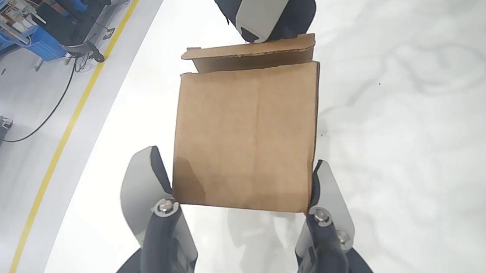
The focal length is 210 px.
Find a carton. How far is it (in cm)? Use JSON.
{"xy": [245, 135], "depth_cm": 11.7}
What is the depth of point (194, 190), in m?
0.118
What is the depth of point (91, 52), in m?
1.767
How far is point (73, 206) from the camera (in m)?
0.287
